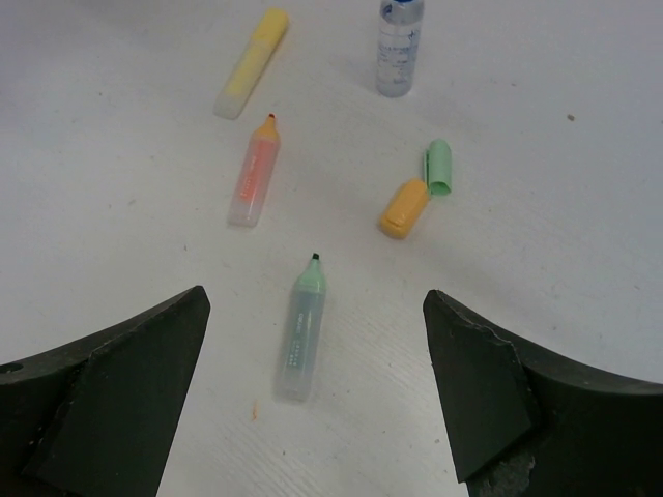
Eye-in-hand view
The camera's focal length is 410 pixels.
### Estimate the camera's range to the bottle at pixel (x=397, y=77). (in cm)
33.4 cm.

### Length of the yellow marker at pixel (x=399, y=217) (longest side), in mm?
Around 48 mm, longest side.

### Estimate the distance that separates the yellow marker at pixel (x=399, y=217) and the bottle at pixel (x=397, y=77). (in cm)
Just about 12.5 cm.

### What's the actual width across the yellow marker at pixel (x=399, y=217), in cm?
It's about 2.3 cm across.

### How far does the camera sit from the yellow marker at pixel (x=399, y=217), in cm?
I'd say 30.1 cm.

